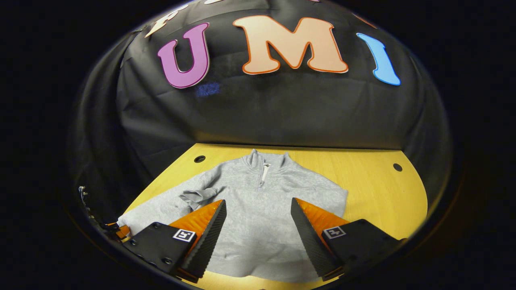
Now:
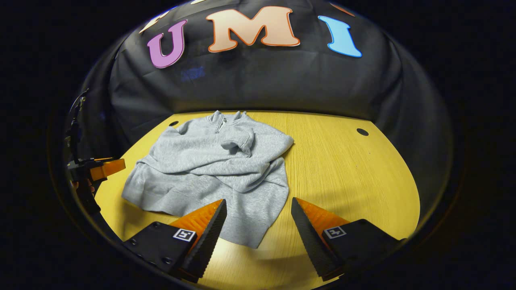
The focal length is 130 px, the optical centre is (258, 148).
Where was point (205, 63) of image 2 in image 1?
[237, 87]
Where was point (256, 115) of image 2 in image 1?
[298, 156]
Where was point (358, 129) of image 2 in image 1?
[394, 165]
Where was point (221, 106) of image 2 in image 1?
[254, 141]
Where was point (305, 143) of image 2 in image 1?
[356, 192]
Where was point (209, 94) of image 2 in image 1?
[242, 126]
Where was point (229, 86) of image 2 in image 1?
[268, 119]
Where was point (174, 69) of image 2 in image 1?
[197, 91]
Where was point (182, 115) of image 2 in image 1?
[207, 147]
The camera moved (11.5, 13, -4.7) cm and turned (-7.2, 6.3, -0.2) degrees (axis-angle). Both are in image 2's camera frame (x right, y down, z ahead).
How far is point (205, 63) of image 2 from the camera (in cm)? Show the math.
Match in image 1: (237, 87)
Lens distortion: too large to triangulate
Estimated depth ≈ 42.7 cm
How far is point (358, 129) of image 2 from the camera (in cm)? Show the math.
Match in image 1: (394, 165)
Lens distortion: too large to triangulate
Estimated depth ≈ 42.5 cm
